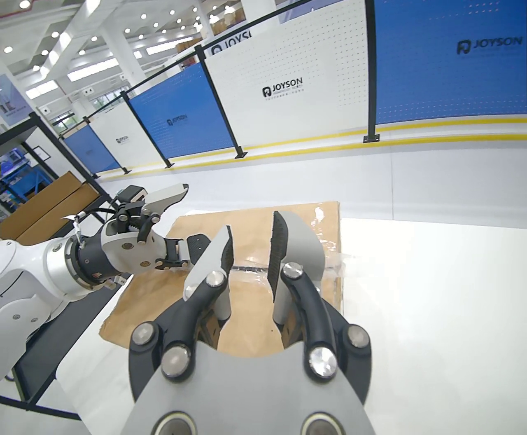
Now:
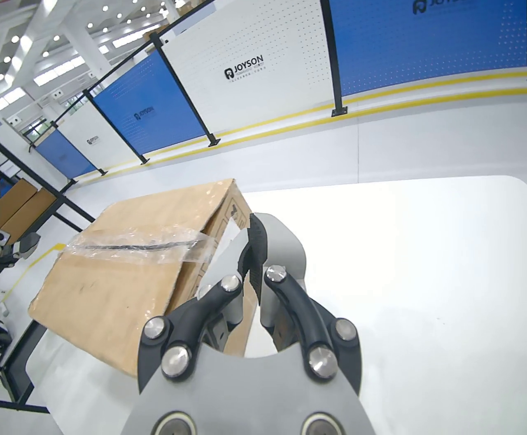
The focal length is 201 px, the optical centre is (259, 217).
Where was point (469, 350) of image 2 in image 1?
out of view
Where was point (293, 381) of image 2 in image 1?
on the gripper
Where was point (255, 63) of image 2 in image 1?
[293, 85]
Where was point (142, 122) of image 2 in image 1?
[173, 128]
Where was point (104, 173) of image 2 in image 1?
[127, 172]
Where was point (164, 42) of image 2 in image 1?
[208, 55]
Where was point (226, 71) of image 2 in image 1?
[264, 89]
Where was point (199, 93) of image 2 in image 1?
[233, 107]
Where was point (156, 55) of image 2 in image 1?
[198, 66]
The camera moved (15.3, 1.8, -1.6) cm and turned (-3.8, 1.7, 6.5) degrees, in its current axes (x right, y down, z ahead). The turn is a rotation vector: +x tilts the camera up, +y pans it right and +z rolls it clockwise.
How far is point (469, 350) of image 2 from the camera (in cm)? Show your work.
In image 1: out of view, so can't triangulate
Depth by eye ≈ 19.3 cm
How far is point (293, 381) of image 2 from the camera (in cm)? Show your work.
In image 1: it moves with the camera, so can't triangulate
Depth by eye ≈ 5.4 cm
